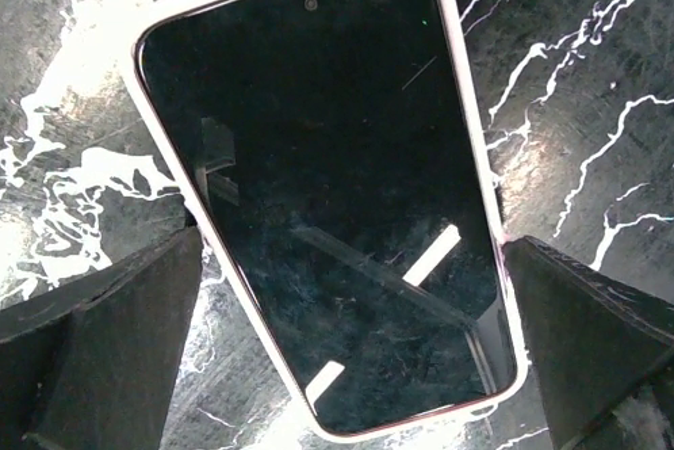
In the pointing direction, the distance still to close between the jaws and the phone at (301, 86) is 0.6 inches.
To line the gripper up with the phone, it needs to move 0.5 inches to the left.
